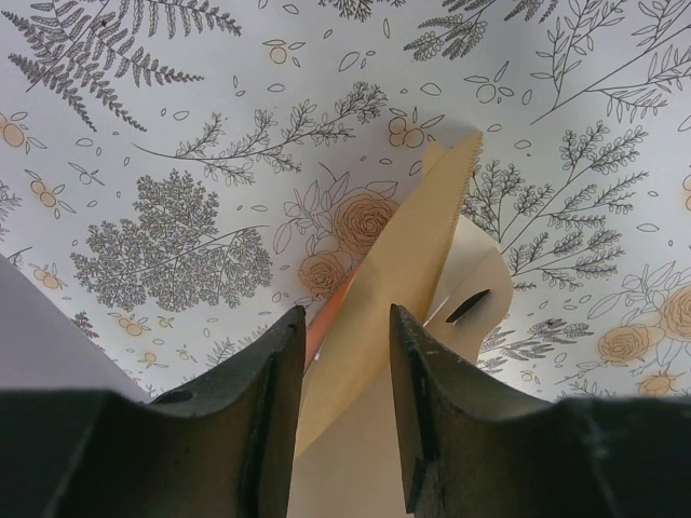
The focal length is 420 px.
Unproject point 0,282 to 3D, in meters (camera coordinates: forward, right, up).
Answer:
(0.286, -0.240, -0.015)

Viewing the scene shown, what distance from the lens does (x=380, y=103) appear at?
19.4 cm

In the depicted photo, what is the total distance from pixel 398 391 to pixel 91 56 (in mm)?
210

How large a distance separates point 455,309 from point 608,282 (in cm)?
8.1

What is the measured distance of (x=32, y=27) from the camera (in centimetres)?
19.8

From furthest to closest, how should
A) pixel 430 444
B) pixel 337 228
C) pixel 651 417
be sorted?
pixel 337 228
pixel 430 444
pixel 651 417

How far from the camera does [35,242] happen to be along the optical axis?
10.19 inches

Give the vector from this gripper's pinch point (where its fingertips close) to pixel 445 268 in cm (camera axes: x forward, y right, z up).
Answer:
(7.4, 5.1, 1.5)

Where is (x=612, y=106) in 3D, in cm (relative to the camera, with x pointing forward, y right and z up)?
(18.2, 11.3, 6.7)

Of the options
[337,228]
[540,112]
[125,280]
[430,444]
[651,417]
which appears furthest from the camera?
[125,280]

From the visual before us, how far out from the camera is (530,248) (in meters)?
0.218

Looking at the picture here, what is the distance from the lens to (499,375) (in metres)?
0.260

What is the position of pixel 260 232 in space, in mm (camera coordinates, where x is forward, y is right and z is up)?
(235, -51, 15)

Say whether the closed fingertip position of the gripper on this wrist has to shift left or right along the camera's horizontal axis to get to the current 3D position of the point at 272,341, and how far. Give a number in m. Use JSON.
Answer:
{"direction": "left", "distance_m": 0.018}

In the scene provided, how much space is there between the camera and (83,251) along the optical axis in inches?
10.14

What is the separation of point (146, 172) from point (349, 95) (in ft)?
0.386

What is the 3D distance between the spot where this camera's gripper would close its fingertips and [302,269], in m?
0.098

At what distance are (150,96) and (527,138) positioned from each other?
181mm

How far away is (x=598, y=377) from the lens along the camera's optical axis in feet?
0.826

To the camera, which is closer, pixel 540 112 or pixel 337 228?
pixel 540 112

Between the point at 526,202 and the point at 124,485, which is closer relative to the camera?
the point at 124,485

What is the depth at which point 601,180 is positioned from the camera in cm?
19.7

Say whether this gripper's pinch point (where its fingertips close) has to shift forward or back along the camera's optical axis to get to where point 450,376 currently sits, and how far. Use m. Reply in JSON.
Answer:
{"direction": "back", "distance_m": 0.064}

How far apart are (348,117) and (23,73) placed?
16.5cm

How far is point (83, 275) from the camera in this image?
0.875ft

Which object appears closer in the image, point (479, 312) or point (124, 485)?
point (124, 485)

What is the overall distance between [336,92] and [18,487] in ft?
0.623
